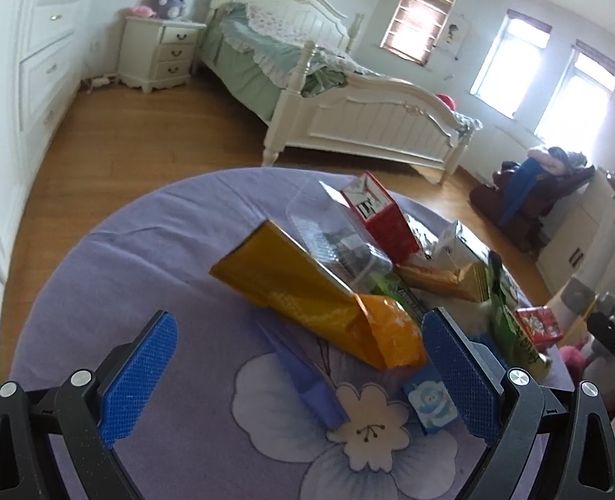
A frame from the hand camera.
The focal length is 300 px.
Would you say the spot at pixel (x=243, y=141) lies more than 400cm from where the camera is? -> No.
